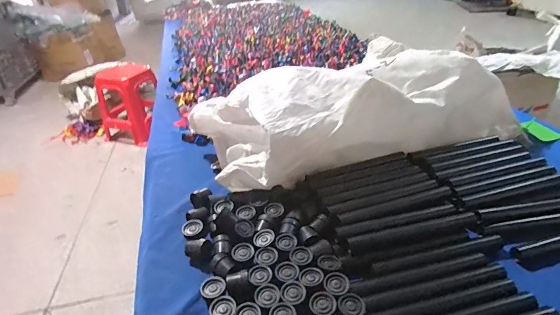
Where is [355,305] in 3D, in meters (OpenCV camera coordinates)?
(0.103, 0.200, 0.456)

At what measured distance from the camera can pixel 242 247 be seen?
546 mm

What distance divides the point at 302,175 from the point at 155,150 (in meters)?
0.404

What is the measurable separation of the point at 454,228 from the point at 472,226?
30 mm

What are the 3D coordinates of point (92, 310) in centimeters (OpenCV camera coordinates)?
(-75.7, 61.8, 136.0)

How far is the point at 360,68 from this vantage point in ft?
2.524

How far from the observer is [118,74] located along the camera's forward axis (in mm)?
2586

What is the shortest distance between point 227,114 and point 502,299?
56.4 centimetres

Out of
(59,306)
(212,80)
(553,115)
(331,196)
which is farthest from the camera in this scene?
(553,115)

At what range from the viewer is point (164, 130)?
3.121 feet

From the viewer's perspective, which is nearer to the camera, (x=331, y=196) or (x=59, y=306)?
(x=331, y=196)

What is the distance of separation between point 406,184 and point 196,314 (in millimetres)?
433

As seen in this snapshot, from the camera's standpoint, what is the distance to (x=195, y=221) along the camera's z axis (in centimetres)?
59.9

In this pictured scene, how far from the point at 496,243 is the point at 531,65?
1.218m

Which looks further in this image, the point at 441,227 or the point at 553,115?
the point at 553,115

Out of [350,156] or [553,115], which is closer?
[350,156]

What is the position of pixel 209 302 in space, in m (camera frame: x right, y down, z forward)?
(-0.098, 0.202, 0.469)

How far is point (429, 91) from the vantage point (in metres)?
0.710

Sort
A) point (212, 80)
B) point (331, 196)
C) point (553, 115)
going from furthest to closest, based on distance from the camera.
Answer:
point (553, 115), point (212, 80), point (331, 196)

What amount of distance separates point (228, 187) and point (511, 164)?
574 millimetres

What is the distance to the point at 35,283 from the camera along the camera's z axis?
4.816 ft

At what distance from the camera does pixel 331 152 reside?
0.728 meters

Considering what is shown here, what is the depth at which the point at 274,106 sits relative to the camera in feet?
2.080
